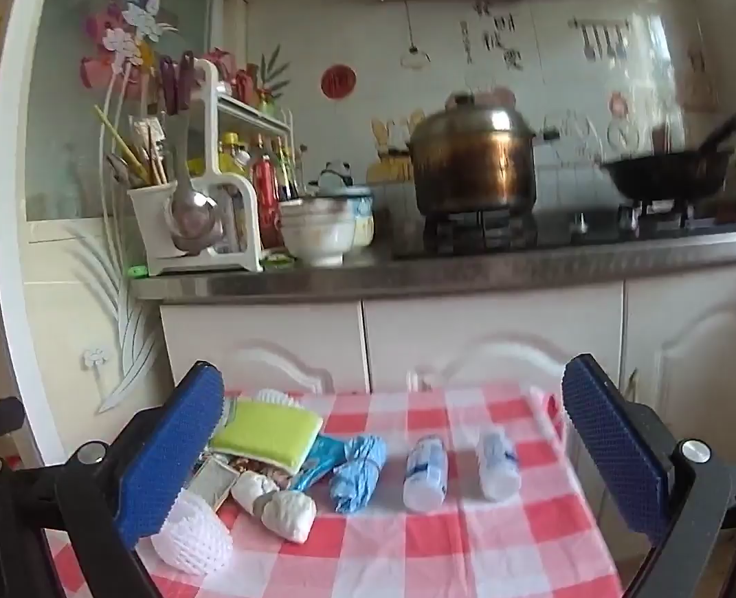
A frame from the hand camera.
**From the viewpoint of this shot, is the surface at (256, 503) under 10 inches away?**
No.

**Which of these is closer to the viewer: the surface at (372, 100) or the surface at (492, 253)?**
surface at (492, 253)

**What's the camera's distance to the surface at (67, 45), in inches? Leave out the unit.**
20.4

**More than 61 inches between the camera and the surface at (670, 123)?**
No.

